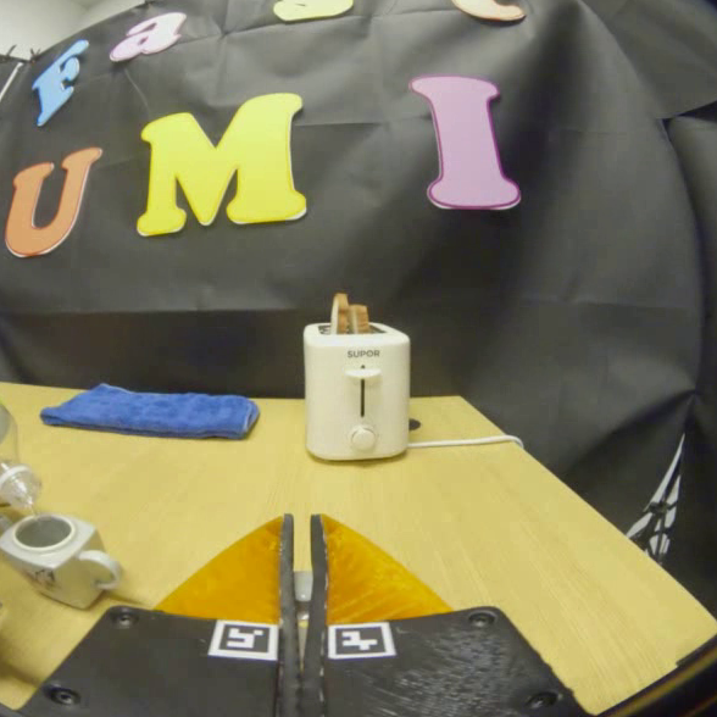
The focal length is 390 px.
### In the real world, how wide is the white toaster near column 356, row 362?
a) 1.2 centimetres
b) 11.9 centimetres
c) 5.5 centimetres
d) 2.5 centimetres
b)

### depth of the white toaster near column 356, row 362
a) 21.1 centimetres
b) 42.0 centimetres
b)

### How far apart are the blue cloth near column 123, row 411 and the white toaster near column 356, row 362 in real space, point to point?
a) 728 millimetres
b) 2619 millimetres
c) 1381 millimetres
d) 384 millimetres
d)

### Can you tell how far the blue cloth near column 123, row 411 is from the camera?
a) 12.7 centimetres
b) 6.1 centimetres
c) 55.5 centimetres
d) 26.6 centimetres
c)

